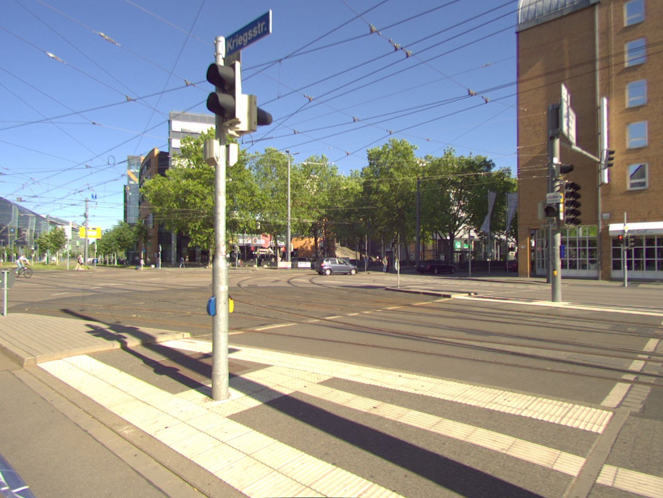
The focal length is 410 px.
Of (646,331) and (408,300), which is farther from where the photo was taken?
(408,300)

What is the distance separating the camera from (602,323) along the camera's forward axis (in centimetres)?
952

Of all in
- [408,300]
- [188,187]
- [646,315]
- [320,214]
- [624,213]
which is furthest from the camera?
[320,214]

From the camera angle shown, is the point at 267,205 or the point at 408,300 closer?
the point at 408,300

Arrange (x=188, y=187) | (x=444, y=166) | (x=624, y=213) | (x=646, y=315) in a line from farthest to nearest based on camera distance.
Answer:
(x=444, y=166), (x=188, y=187), (x=624, y=213), (x=646, y=315)

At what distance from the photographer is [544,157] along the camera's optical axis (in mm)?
32511

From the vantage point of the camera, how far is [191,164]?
204ft

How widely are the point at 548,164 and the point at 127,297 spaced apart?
1211 inches

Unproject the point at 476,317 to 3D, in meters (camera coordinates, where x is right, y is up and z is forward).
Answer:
(3.50, -1.61, 10.18)

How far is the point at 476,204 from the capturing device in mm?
54700

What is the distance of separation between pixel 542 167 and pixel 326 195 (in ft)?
163

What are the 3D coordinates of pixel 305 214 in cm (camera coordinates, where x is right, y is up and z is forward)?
(-446, 563, 6883)

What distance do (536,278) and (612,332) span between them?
27665 mm

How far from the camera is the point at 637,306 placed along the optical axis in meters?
13.3

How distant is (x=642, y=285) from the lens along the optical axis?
26.7 m

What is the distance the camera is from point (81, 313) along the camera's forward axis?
1060 centimetres

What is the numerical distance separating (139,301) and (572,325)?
42.0 ft

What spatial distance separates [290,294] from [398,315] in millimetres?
6958

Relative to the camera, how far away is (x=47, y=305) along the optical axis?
42.2 feet

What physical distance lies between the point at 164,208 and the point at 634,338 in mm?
60291

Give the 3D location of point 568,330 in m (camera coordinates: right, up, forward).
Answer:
(4.71, -1.57, 8.47)

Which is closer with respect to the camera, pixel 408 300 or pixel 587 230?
pixel 408 300

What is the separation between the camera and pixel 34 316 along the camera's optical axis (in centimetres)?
981
